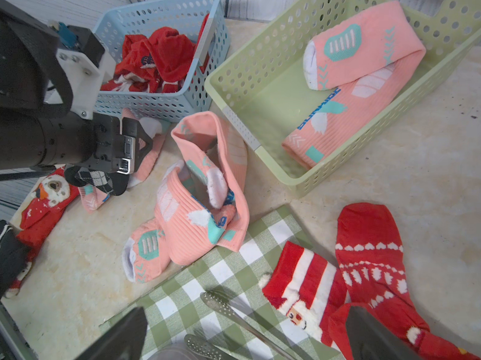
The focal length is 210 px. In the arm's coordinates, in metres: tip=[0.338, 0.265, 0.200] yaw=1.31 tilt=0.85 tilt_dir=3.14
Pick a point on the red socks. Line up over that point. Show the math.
Red socks: at (368, 269)
Going straight down, the gripper lands at: (286, 290)
Offset right in the picture ≈ 0.090 m
Offset up in the picture ≈ 0.022 m
Picture right, in the arm's axes = (cos(yaw), sin(yaw)) = (cos(1.31), sin(1.31)) = (0.258, 0.966)
Picture up, in the arm's axes = (-sin(yaw), cos(yaw)) = (-0.966, 0.258)
Move = offset right × picture right + offset up × picture up = 0.090 × (0.258, 0.966) + 0.022 × (-0.966, 0.258) = (0.002, 0.093) m
New position = tip + move = (0.338, 0.265) + (0.002, 0.093) = (0.340, 0.358) m
Length of the move = √(0.002² + 0.093²) = 0.093 m
Already lined up (within 0.02 m)? 0.093 ≥ 0.02, so no
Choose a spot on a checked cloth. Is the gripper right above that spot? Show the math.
Checked cloth: at (222, 262)
Going straight down, the gripper lands at: (286, 290)
Offset right in the picture ≈ -0.083 m
Offset up in the picture ≈ 0.029 m
Picture right, in the arm's axes = (cos(yaw), sin(yaw)) = (cos(1.31), sin(1.31)) = (0.258, 0.966)
Picture up, in the arm's axes = (-sin(yaw), cos(yaw)) = (-0.966, 0.258)
Move = offset right × picture right + offset up × picture up = -0.083 × (0.258, 0.966) + 0.029 × (-0.966, 0.258) = (-0.049, -0.073) m
New position = tip + move = (0.338, 0.265) + (-0.049, -0.073) = (0.289, 0.192) m
Length of the move = √((-0.049)² + (-0.073)²) = 0.088 m
Lined up (within 0.02 m)? 0.088 ≥ 0.02, so no
